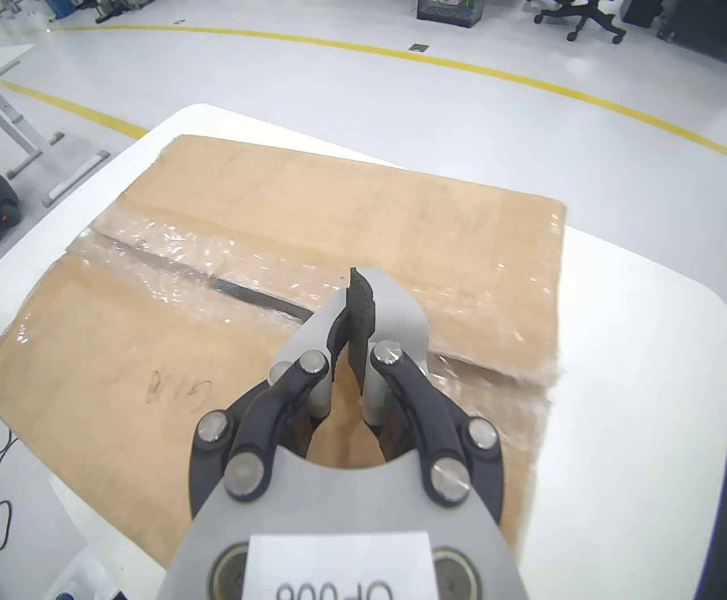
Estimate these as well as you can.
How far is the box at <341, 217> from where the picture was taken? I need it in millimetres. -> 174 mm
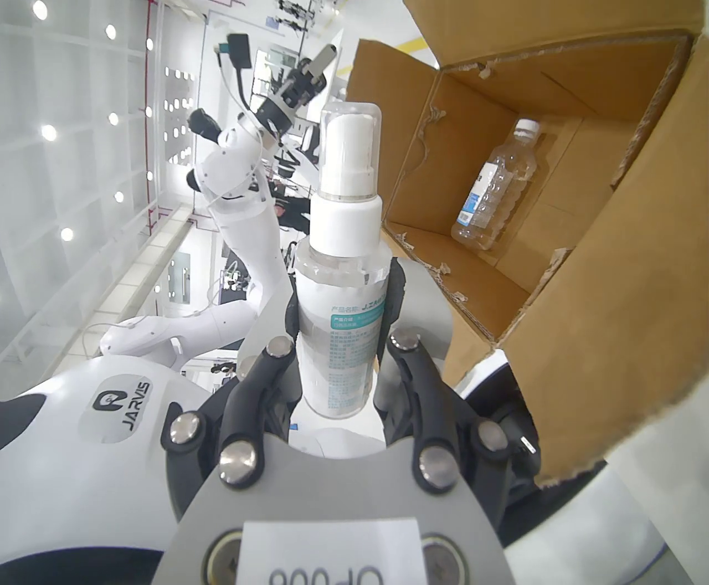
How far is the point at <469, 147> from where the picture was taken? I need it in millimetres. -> 413 mm
